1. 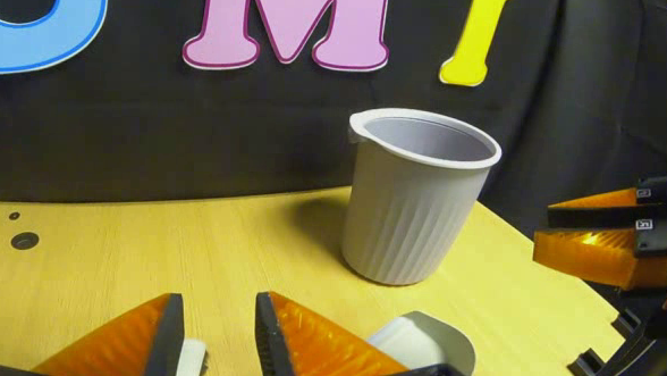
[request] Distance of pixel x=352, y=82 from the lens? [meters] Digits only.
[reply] 0.617
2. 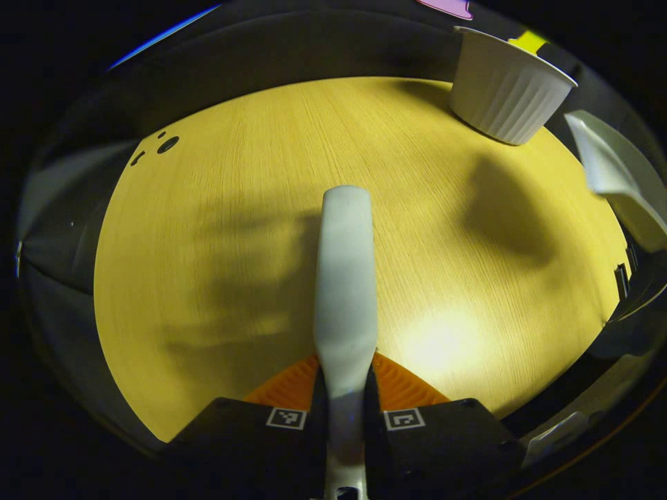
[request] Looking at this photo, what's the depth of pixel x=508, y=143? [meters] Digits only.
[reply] 0.252
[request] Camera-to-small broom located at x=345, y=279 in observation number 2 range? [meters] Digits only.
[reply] 0.114
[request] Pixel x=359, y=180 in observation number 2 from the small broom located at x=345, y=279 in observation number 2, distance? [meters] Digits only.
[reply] 0.156
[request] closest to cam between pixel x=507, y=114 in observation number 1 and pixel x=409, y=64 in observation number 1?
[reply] pixel x=409, y=64 in observation number 1
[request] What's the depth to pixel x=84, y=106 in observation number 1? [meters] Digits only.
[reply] 0.433
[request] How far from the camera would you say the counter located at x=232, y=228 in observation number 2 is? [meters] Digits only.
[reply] 0.216
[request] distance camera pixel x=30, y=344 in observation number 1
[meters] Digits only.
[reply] 0.310
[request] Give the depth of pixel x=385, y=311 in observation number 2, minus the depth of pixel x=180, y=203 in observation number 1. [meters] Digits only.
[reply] -0.504
